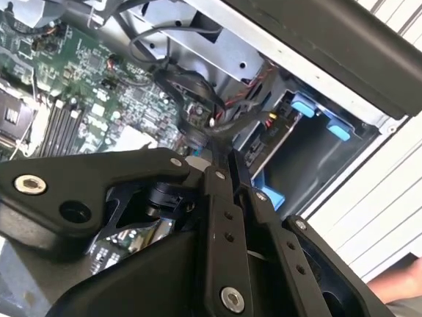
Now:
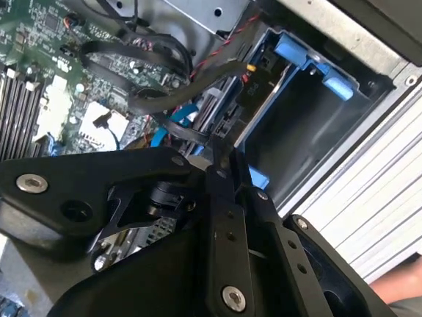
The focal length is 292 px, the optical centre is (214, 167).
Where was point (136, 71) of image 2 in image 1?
[165, 101]
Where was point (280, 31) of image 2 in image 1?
[295, 91]
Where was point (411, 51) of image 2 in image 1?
[390, 110]
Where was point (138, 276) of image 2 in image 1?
on the gripper
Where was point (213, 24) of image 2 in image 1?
[238, 73]
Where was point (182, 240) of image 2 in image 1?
on the gripper
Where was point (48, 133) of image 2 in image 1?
[85, 152]
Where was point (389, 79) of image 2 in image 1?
[376, 128]
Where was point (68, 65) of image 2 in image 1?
[106, 96]
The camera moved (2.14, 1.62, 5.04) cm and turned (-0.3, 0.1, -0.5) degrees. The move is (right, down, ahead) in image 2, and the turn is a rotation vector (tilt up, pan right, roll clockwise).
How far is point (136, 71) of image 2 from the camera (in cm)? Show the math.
Match in image 1: (165, 101)
Lens distortion: small
Corrected for the turn = (165, 101) rotated by (0.3, -0.1, 0.5) degrees = (165, 99)
Disparity in x = 165 - 136 = 29 px
Pixels from centre = 165 - 214 = -49 px
Depth = (focal length * move right - pixels from centre * move ahead) / disparity = (292 * 2.14 - (-49) * 5.04) / 29 = (624.88 - (-246.96)) / 29 = 871.84 / 29 = 30.1 cm
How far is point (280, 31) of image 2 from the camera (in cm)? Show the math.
Match in image 1: (295, 91)
Lens distortion: small
Corrected for the turn = (295, 91) rotated by (0.3, -0.1, 0.5) degrees = (295, 90)
Disparity in y = 90 - 31 = 59 px
Pixels from centre = 90 - 167 = -77 px
Depth = (focal length * move down - pixels from centre * move ahead) / disparity = (292 * 1.62 - (-77) * 5.04) / 59 = (473.04 - (-388.08)) / 59 = 861.12 / 59 = 14.6 cm
